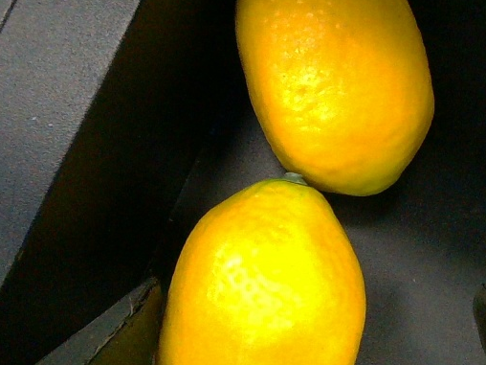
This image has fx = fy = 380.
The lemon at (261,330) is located 22mm from the end effector's fingertips.
